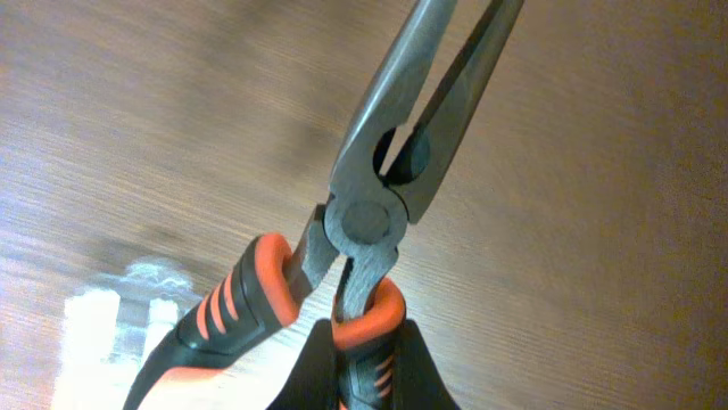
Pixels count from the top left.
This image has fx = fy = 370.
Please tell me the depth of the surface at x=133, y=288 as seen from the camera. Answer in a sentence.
The camera sees the surface at x=133, y=288 at a depth of 20.0 centimetres.

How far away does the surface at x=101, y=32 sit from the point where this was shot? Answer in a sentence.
The z-distance from the camera to the surface at x=101, y=32 is 17.2 centimetres.

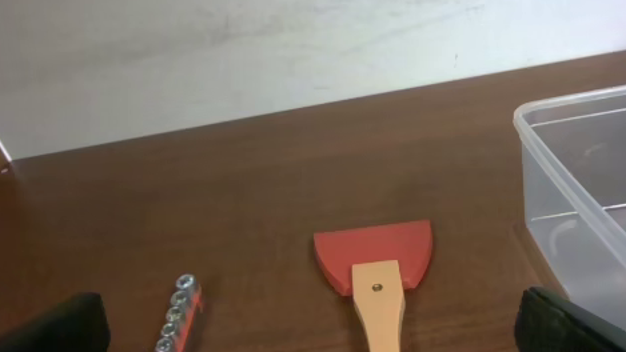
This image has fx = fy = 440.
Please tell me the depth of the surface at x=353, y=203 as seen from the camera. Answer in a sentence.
The camera sees the surface at x=353, y=203 at a depth of 41.4 centimetres.

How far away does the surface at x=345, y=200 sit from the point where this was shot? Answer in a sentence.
The z-distance from the camera to the surface at x=345, y=200 is 41.8 centimetres.

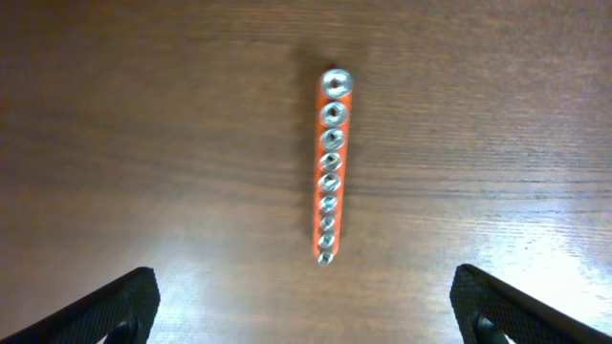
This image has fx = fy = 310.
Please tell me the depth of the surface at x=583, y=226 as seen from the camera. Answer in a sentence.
The camera sees the surface at x=583, y=226 at a depth of 20.6 centimetres.

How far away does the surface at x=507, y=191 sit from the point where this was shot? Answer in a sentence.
The z-distance from the camera to the surface at x=507, y=191 is 20.2 centimetres.

